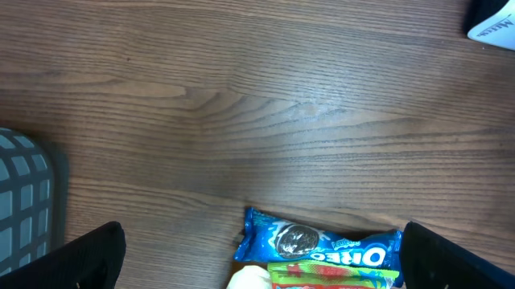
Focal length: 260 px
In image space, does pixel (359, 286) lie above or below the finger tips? In the 2D image, pixel (359, 286) is below the finger tips.
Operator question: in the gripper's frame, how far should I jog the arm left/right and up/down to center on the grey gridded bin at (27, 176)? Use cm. Shift 20.9 centimetres left and 5.7 centimetres down.
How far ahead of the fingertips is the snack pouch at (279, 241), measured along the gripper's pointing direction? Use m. I'd say 0.135 metres.
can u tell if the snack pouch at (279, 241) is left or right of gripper Going by the photo, right.
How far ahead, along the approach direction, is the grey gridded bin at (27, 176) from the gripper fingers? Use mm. 127 millimetres or so.
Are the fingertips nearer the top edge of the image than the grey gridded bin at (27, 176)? No.
